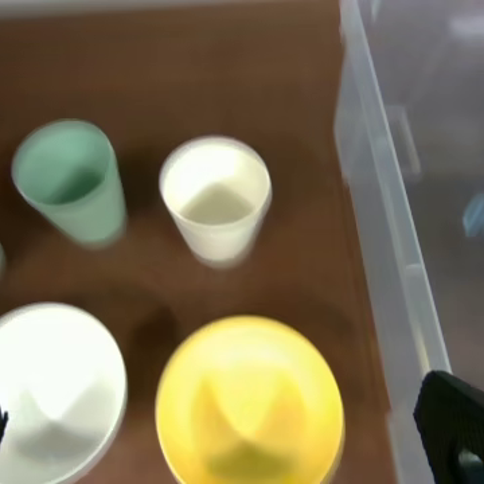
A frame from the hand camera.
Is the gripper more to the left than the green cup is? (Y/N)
N

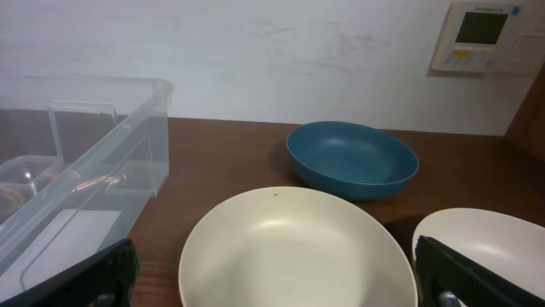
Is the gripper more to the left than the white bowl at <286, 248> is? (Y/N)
Y

